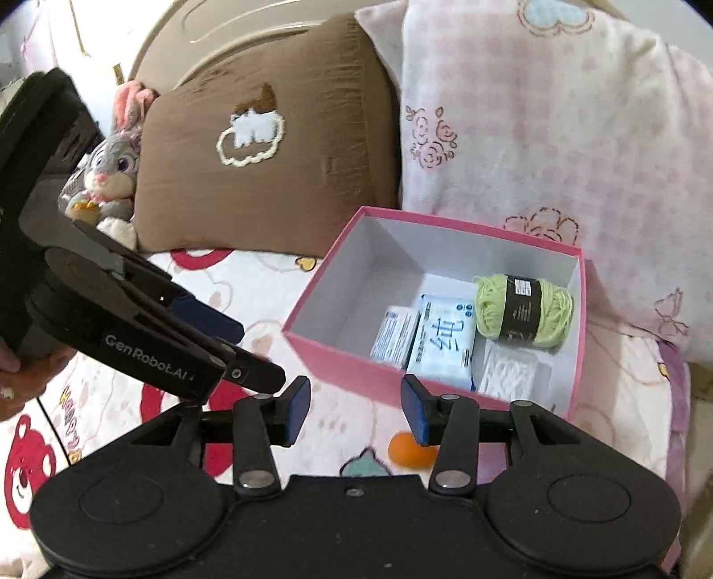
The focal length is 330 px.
Need depth of the point at (437, 393) from the camera.
The camera sees the point at (437, 393) at a depth of 264 mm.

I want the depth gap: how far behind the point at (331, 140) is the point at (154, 81)?
Taking the point at (331, 140) as the reference, the point at (154, 81) is farther away by 193 mm.

does the point at (377, 260) exceed 370 mm in distance from the camera
yes

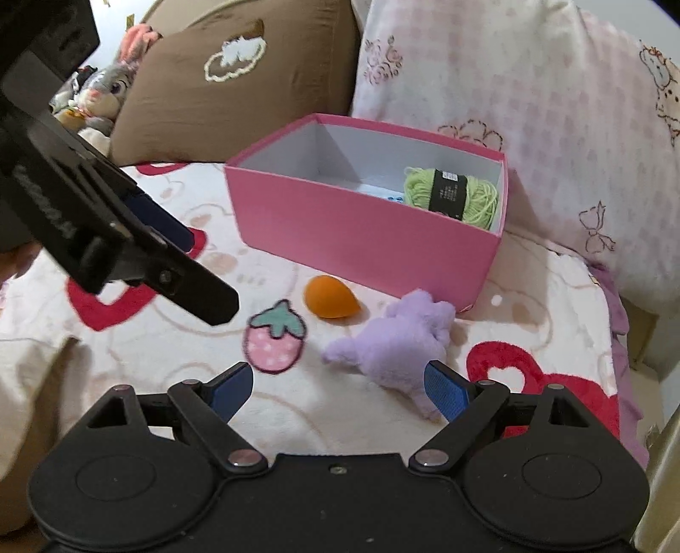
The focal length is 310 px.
Need depth of the point at (595, 249) from the camera.
The camera sees the point at (595, 249) at a depth of 325 mm.

I want the depth gap: how far behind the point at (242, 433) is the point at (465, 44)?
Taking the point at (242, 433) as the reference, the point at (465, 44) is farther away by 66 mm.

does the point at (566, 267) exceed 200 mm in distance from the camera
yes

